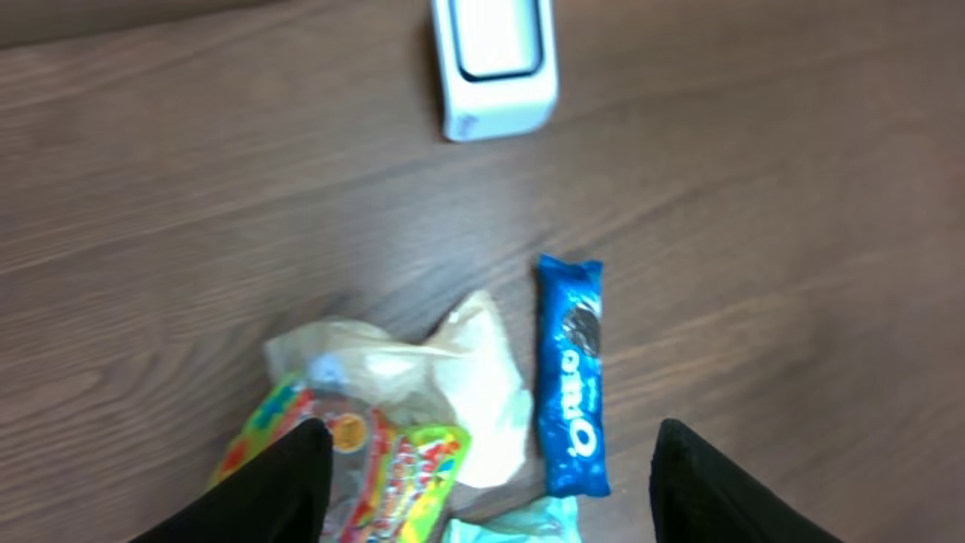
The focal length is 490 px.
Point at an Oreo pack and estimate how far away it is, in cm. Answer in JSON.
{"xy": [573, 376], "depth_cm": 39.4}
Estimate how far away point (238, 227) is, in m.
0.389
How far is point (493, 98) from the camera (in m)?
0.377
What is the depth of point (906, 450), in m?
0.487
